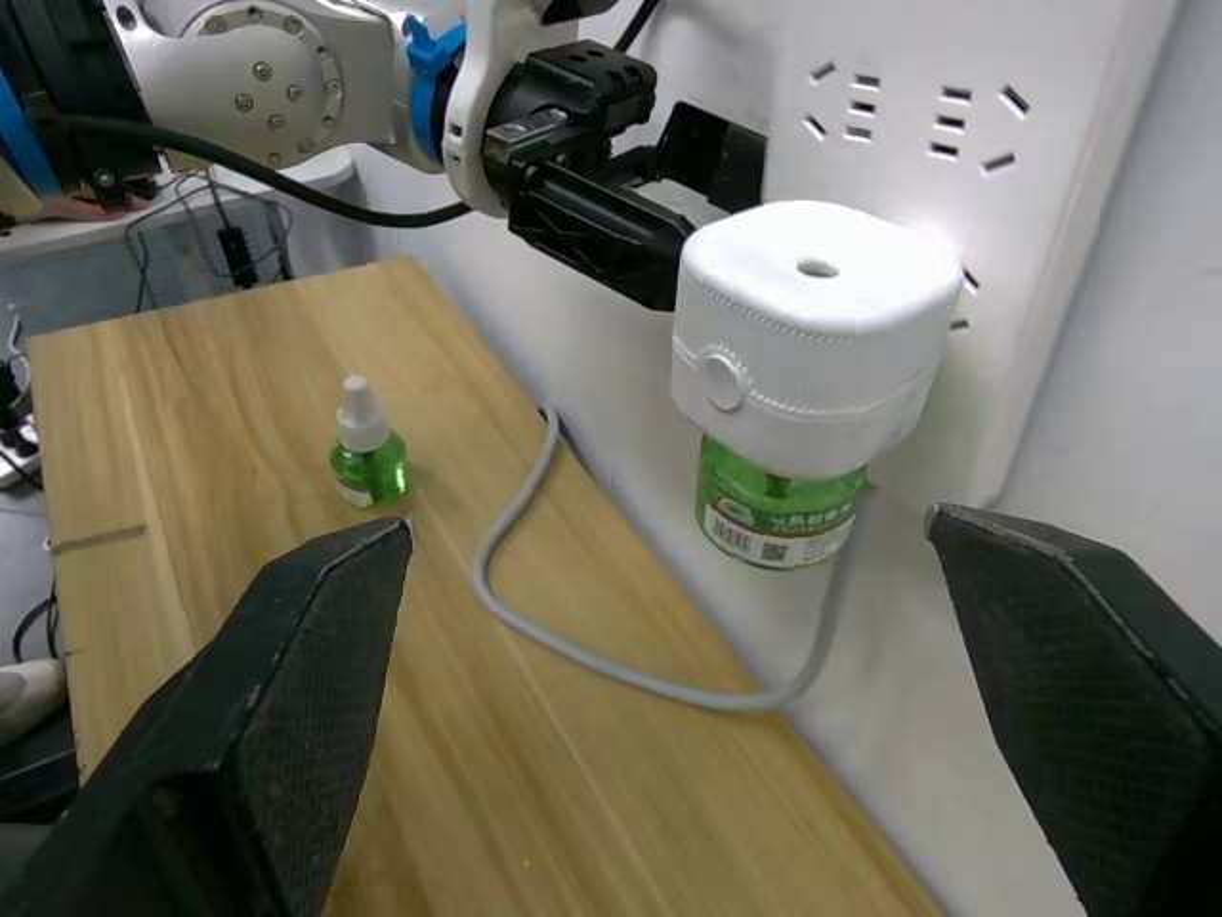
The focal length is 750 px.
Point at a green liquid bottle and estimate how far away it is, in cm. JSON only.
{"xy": [779, 509], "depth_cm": 19.6}
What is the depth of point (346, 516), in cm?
43.4
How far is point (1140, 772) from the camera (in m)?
0.065
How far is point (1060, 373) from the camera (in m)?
0.185
